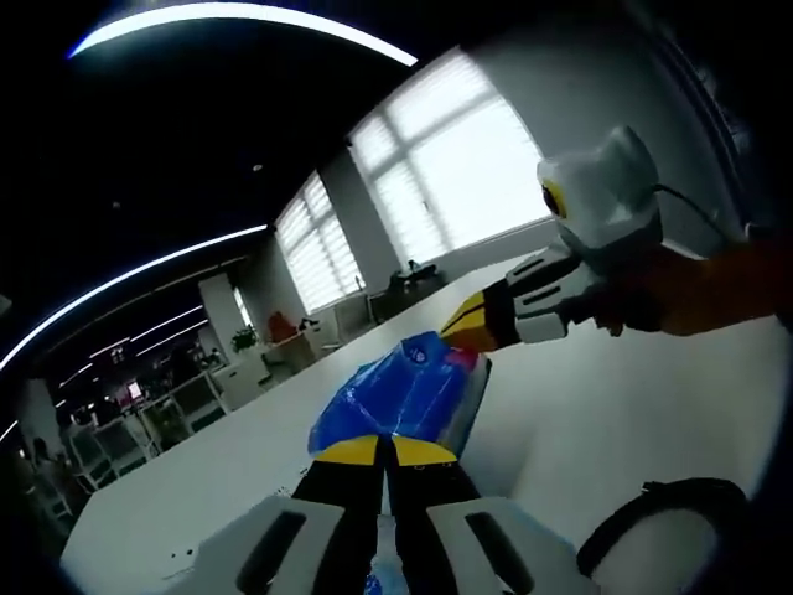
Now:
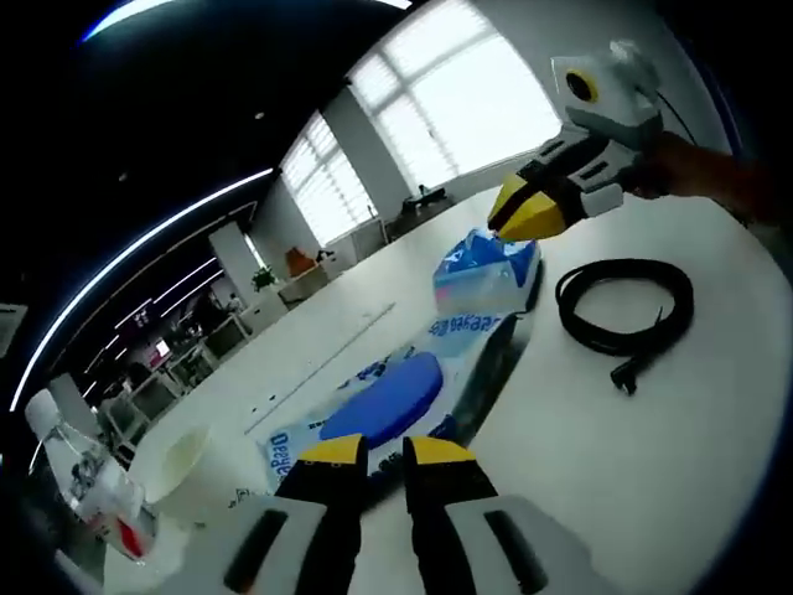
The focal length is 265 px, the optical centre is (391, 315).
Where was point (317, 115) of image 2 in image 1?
[315, 176]
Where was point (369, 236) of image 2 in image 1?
[354, 311]
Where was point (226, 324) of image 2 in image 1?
[195, 380]
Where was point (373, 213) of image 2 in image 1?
[361, 285]
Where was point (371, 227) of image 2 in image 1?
[356, 300]
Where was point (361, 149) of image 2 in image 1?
[354, 216]
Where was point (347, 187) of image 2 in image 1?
[337, 255]
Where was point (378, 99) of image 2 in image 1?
[376, 164]
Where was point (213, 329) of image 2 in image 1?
[183, 382]
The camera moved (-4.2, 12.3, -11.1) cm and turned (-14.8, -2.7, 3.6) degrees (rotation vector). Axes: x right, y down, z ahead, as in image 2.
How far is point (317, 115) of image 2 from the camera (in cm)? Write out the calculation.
In image 1: (315, 176)
Lens distortion: too large to triangulate
Depth ≈ 277.7 cm
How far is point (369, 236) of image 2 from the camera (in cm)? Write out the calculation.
In image 1: (354, 311)
Lens distortion: small
Without the rotation = (354, 311) rotated by (14.8, 2.7, -3.6) degrees = (363, 243)
Disparity in y = 243 - 236 = 7 px, too small to triangulate
Depth ≈ 245.9 cm
